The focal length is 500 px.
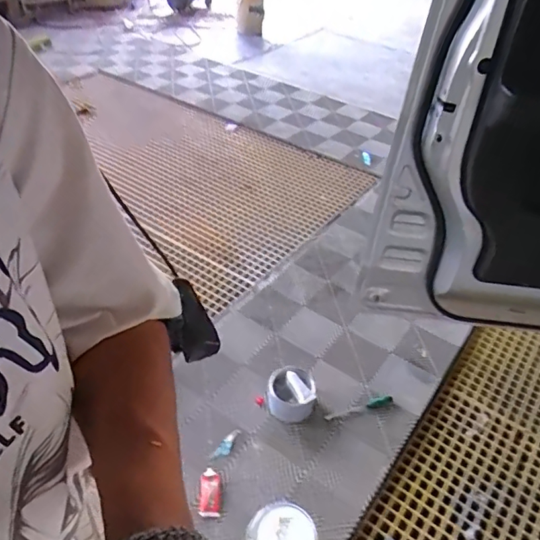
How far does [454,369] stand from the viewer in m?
1.774

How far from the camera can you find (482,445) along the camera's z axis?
158.8cm

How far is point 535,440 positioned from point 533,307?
0.476m

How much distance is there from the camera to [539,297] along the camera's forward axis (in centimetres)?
138.6

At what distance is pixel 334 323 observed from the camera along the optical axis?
6.252 feet

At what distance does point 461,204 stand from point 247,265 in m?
1.147

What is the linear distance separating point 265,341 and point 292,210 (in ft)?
3.278

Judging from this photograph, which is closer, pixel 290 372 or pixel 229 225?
pixel 290 372

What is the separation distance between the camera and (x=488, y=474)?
1.517 metres

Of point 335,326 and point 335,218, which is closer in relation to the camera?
point 335,326

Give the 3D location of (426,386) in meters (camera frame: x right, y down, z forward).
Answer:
(0.528, 0.394, 1.697)

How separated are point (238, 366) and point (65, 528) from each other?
140.4 centimetres

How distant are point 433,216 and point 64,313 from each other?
1206 millimetres

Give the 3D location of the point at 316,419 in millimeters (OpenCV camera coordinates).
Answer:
(152, 488, 1638)

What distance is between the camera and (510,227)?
50.75 inches

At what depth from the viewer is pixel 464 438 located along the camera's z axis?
1604 millimetres

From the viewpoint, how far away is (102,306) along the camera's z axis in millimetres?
351

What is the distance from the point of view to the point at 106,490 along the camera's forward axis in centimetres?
30.2

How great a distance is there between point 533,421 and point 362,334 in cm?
61.6

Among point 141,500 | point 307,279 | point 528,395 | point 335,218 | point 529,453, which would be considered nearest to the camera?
point 141,500

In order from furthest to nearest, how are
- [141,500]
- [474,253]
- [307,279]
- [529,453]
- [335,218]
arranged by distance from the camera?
1. [335,218]
2. [307,279]
3. [529,453]
4. [474,253]
5. [141,500]

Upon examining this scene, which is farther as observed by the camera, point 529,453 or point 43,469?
point 529,453

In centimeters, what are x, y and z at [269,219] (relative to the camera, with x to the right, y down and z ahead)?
(-0.5, -26.1, 259.8)
